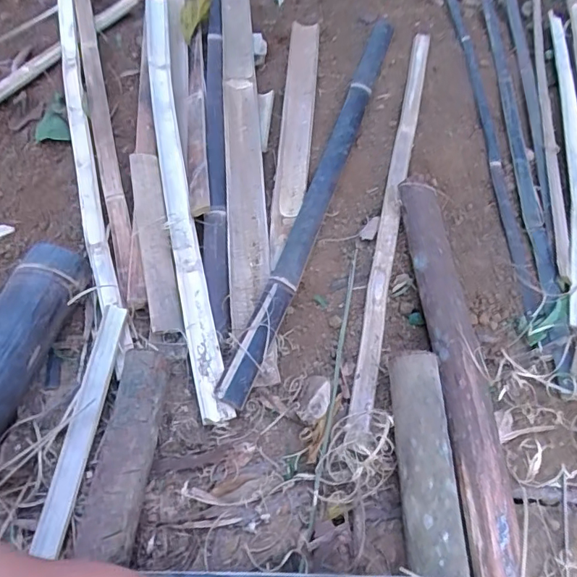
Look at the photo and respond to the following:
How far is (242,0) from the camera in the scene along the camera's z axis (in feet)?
3.327

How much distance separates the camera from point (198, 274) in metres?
0.738

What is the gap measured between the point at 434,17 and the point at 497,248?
0.696 metres

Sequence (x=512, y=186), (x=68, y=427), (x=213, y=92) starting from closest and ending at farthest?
(x=68, y=427) → (x=512, y=186) → (x=213, y=92)

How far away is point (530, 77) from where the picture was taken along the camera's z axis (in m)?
1.033

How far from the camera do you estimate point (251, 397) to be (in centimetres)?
65.5

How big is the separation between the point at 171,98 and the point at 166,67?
2.95 inches

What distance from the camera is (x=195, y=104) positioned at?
36.07 inches

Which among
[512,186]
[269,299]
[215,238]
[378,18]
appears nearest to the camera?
[269,299]

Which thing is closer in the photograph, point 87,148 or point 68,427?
point 68,427

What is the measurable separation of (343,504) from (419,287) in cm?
32.0

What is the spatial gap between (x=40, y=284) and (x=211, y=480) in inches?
13.54

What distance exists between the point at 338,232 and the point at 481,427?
0.381 meters

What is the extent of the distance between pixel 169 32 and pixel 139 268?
51.3 cm

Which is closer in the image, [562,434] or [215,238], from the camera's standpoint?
[562,434]

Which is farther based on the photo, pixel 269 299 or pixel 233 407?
pixel 269 299

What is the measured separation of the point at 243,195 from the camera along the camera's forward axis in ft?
2.711

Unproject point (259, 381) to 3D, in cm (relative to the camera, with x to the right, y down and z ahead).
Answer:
(-3.9, 12.6, 66.6)

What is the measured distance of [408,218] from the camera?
2.528 feet

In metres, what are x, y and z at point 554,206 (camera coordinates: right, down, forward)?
(0.442, -0.136, 0.816)

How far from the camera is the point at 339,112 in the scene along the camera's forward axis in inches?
37.19

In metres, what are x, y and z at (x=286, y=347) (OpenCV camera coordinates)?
(-0.003, 0.084, 0.699)

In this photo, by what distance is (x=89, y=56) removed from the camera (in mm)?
991
